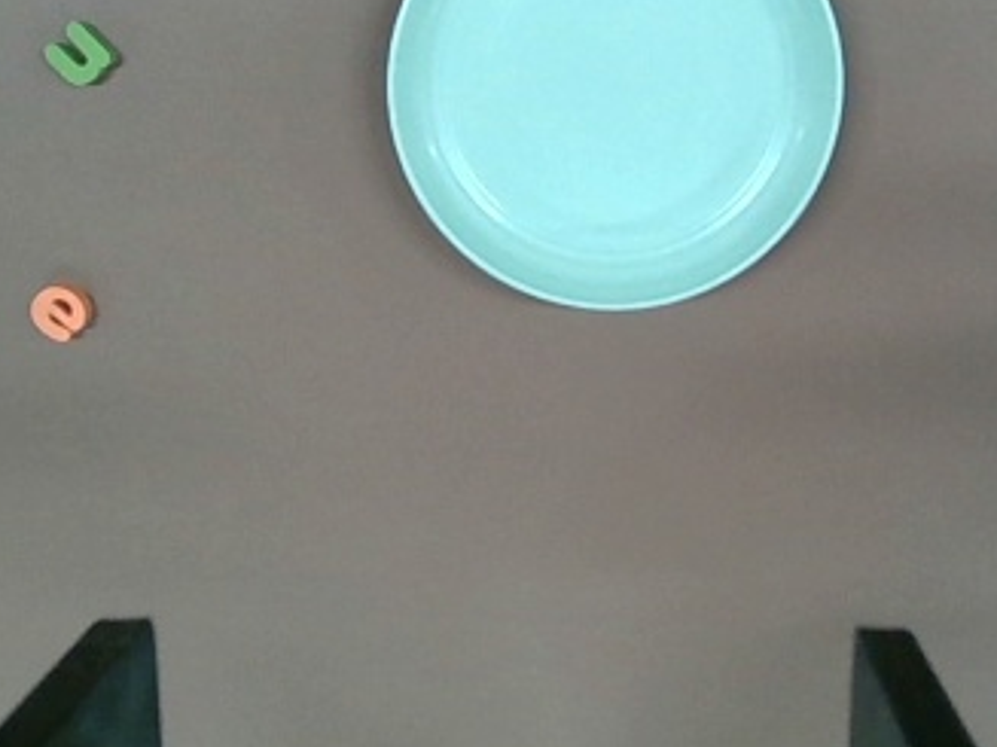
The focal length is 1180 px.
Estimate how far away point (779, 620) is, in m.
0.607
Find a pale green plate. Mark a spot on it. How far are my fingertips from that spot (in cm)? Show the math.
Where the fingertips would meet: pixel (515, 653), depth ~ 16.4 cm
Pale green plate: pixel (617, 83), depth ~ 53.4 cm
Ahead = object depth - fingertip depth = 53.4 - 16.4 = 37.0 cm
Right of the fingertips ~ 2.2 cm
Down from the fingertips ~ -12.3 cm
Straight-line distance = sqrt(ahead**2 + right**2 + down**2) = sqrt(37.0**2 + 2.2**2 + (-12.3)**2) = 39.1 cm
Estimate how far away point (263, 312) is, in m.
0.563
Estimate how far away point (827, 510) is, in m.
0.591
